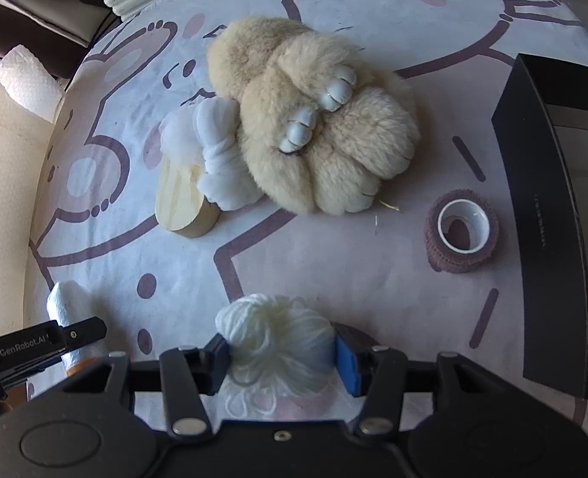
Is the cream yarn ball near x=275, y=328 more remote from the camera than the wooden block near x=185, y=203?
no
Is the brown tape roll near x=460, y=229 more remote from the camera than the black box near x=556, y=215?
yes
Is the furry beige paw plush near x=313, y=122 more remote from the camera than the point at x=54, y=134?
no
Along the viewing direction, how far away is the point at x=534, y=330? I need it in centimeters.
14
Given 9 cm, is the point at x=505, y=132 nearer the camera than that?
no
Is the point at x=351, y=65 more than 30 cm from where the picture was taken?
no
